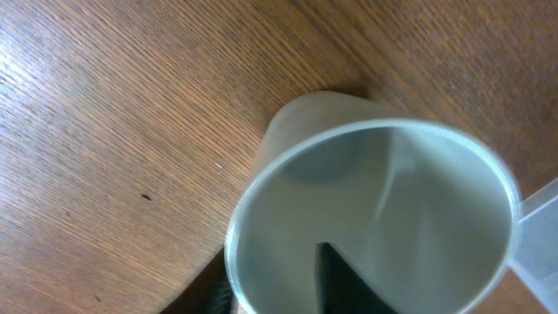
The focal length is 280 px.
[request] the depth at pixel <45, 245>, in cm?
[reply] About 17.5 cm
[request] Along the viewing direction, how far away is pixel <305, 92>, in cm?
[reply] About 14.0 cm
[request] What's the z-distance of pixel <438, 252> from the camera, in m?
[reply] About 0.093 m
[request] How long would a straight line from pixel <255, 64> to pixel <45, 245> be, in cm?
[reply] About 17.2 cm
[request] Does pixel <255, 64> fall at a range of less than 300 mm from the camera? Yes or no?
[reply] Yes
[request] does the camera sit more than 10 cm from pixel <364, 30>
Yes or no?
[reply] Yes
